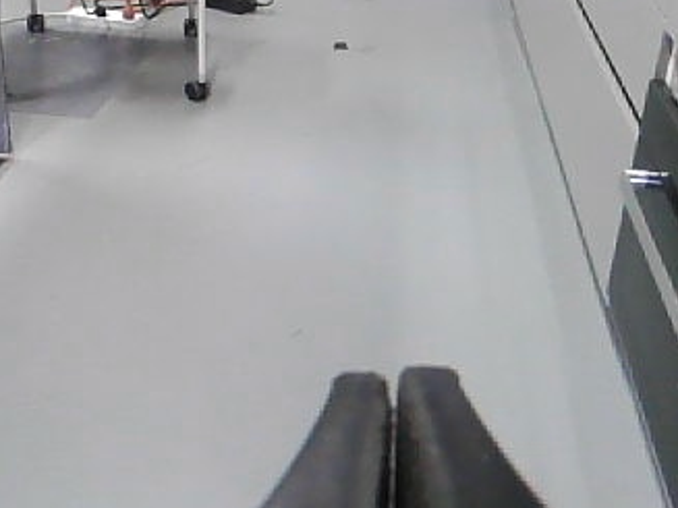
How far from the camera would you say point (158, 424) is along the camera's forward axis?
1.530 m

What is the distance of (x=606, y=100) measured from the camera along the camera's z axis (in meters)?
1.820

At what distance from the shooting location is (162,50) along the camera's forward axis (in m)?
2.913

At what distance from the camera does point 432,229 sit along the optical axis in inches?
81.98

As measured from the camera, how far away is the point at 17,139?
7.732 ft

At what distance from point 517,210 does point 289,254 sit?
527 mm

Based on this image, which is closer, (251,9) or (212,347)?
(212,347)

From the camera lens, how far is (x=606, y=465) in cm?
149.5

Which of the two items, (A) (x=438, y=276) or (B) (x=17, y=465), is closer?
(B) (x=17, y=465)

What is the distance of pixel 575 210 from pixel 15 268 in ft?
3.600

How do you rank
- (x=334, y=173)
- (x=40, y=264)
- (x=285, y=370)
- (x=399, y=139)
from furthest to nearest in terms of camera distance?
1. (x=399, y=139)
2. (x=334, y=173)
3. (x=40, y=264)
4. (x=285, y=370)

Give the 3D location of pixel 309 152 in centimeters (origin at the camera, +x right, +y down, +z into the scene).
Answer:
(-6.8, -23.6, 237.9)

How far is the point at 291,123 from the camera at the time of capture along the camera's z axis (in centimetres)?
252.2

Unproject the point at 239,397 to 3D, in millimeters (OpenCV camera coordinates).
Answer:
(-151, 218, 1591)

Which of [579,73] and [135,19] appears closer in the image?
[579,73]

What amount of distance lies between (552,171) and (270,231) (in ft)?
2.356

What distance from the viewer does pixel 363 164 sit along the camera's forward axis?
92.01 inches

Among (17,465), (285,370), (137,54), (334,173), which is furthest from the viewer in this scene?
(137,54)

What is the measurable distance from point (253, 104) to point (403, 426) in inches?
100.03

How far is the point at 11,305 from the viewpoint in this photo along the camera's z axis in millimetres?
1779

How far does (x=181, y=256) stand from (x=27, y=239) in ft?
0.960

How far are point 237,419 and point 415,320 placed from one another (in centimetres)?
40.0

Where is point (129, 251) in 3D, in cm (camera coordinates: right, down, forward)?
(-39.2, -0.5, 195.0)
